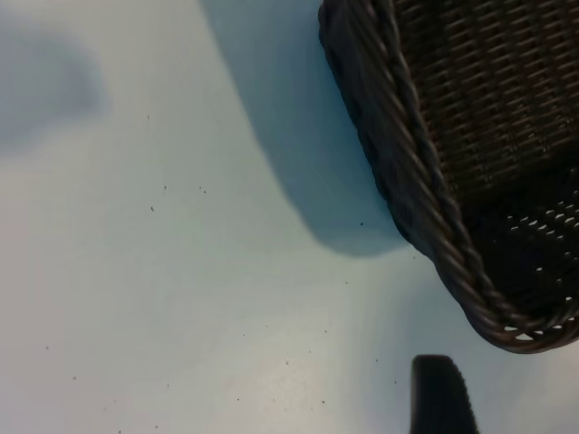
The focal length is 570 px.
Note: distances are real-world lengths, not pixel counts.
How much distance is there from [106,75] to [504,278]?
18.4 centimetres

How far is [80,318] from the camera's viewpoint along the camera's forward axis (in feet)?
0.77

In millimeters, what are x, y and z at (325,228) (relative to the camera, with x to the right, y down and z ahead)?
(17, 5, 268)

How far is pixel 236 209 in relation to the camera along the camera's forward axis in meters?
0.25

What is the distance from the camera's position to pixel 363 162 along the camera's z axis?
0.27 m

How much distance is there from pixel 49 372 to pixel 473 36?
0.24m

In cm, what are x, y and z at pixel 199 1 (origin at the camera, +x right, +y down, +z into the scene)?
(-3.8, -9.0, 23.9)

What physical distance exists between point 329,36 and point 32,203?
138 mm

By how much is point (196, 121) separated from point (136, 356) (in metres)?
0.10

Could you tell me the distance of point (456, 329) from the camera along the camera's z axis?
11.75 inches

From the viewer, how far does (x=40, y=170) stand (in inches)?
8.82

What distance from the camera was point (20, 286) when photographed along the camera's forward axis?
0.23m

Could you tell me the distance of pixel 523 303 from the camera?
0.22 metres

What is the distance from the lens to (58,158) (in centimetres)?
22.6

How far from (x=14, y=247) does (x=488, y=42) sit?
9.22 inches

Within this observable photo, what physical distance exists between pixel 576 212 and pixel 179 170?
18.8cm

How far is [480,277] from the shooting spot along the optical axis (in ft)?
0.66

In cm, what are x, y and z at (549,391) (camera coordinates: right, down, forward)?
(15.0, 10.1, 32.5)
